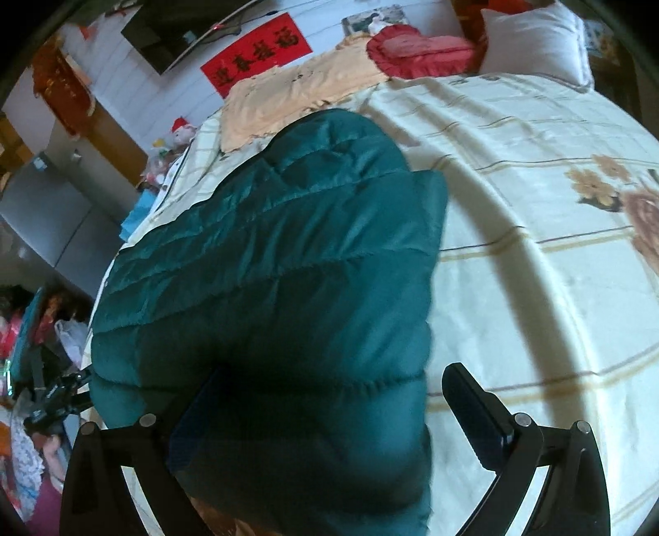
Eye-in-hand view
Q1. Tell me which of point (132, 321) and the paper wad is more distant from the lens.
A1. No paper wad visible

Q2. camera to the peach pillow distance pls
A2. 25.3 inches

